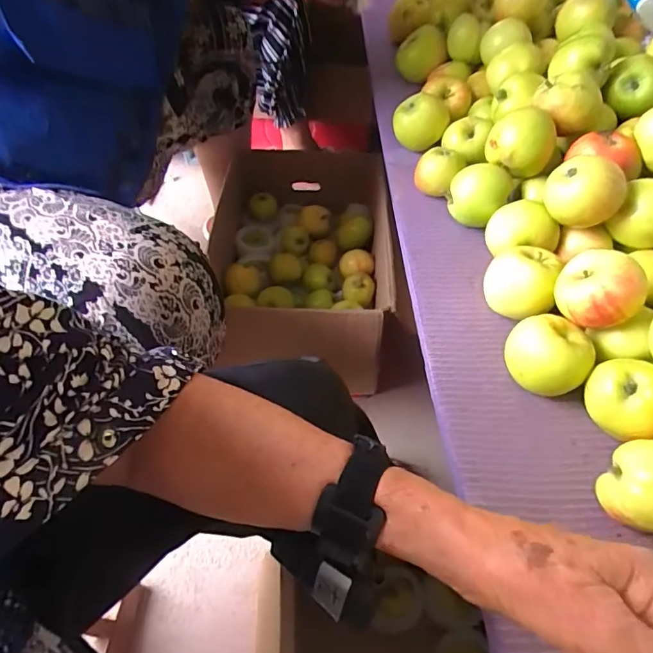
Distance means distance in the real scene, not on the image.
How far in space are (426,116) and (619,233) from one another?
0.888 ft

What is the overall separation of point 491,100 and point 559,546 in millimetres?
539

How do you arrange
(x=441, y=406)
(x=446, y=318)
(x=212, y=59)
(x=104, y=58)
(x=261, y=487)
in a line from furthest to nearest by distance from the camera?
(x=212, y=59)
(x=104, y=58)
(x=446, y=318)
(x=441, y=406)
(x=261, y=487)

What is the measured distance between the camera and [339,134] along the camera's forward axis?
1247mm

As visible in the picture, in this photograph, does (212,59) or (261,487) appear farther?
(212,59)

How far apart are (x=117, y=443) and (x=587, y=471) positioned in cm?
33.8

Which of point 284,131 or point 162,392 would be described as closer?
point 162,392

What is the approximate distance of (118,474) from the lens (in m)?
0.305

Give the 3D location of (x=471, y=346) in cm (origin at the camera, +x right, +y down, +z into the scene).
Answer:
(13.2, 1.8, 43.9)

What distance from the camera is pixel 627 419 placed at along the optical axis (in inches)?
13.86

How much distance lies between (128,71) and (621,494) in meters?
0.620

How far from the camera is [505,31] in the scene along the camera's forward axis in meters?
0.607

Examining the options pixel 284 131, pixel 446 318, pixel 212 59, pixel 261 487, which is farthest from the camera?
pixel 284 131

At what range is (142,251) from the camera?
44.8 cm

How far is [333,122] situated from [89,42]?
848 millimetres

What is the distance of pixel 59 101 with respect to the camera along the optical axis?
1.777 ft

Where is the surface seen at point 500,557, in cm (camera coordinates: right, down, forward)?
(8.0, 10.5, 22.0)

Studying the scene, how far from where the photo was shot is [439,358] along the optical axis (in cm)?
43.1

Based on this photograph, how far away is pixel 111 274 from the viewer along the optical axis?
43.4 centimetres

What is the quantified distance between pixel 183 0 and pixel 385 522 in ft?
2.395

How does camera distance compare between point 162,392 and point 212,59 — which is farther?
point 212,59

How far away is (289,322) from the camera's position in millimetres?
688

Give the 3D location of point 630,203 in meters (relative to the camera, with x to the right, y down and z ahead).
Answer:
(0.273, -0.111, 0.432)
